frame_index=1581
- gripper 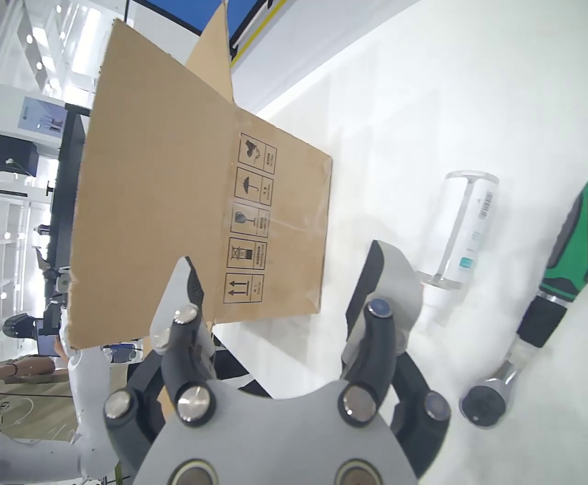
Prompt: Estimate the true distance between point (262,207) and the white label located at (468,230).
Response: 21.0 centimeters

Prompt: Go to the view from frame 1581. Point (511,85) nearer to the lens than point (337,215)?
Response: Yes

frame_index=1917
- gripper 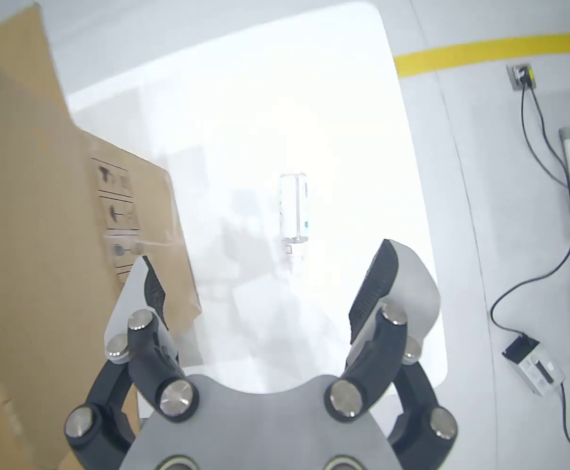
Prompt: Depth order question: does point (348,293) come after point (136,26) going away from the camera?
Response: No

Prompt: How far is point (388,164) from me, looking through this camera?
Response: 33.8 centimeters

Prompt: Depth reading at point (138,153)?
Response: 35.4 centimeters

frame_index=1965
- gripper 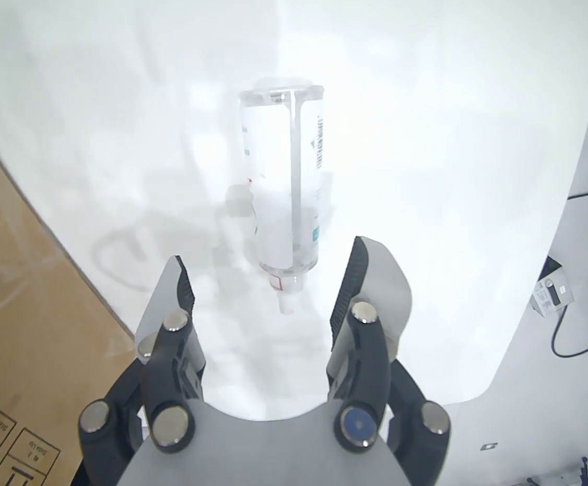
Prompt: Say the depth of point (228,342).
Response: 24.5 centimeters

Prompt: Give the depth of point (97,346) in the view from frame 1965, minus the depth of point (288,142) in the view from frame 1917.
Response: -15.3 centimeters

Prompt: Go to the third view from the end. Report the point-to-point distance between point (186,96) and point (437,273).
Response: 28.0 centimeters

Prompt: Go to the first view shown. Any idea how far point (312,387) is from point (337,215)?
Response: 26.2 centimeters

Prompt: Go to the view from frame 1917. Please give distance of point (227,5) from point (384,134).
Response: 123.8 centimeters

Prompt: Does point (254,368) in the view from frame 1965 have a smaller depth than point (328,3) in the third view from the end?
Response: Yes

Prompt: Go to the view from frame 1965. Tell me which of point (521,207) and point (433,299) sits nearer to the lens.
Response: Point (521,207)

